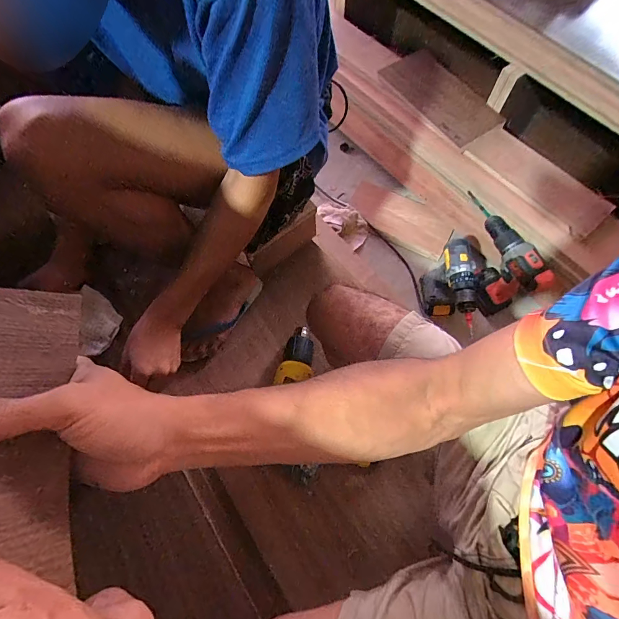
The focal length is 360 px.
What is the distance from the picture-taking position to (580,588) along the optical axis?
0.894ft

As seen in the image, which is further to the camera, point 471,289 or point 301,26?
point 471,289

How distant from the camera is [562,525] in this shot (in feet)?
1.029

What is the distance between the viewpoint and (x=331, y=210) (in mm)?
1057

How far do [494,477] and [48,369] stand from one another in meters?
0.455

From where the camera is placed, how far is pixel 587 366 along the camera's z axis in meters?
0.239

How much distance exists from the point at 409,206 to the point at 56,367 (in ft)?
3.250

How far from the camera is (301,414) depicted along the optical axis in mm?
293

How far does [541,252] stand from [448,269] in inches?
7.77

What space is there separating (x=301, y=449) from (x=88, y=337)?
0.571 meters

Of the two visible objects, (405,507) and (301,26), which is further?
(405,507)

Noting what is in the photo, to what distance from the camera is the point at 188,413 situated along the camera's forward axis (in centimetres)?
26.5

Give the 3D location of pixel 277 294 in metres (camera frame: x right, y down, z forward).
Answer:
(-0.077, -0.037, 0.874)

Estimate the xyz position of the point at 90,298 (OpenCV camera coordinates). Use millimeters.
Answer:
(-436, -23, 722)

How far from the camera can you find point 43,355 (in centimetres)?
24.2

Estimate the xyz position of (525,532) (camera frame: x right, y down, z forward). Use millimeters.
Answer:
(215, 223, 362)

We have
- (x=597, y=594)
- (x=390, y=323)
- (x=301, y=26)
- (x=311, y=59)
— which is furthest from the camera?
(x=390, y=323)

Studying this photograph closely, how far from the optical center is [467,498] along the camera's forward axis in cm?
44.6

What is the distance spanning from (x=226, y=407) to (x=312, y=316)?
0.368 metres

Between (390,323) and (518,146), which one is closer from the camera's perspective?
(390,323)

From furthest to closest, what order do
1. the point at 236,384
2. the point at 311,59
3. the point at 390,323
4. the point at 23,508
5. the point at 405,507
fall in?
1. the point at 236,384
2. the point at 405,507
3. the point at 390,323
4. the point at 311,59
5. the point at 23,508

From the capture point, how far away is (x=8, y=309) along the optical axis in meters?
0.232

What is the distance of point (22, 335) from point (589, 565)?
1.461 feet
